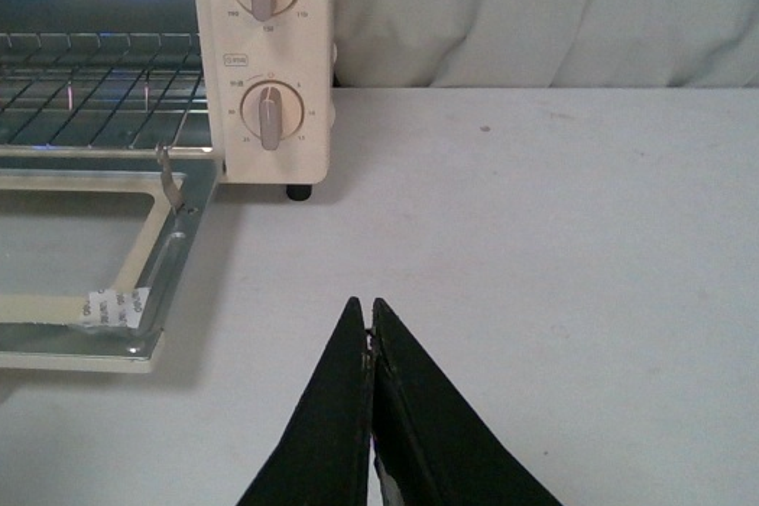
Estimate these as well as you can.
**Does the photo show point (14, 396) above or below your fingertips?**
Below

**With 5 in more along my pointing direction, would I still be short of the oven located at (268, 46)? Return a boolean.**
True

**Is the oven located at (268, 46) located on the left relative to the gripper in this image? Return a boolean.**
True

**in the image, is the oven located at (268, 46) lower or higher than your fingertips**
Higher

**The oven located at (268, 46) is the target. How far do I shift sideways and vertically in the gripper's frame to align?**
1.1 in left and 0.9 in down

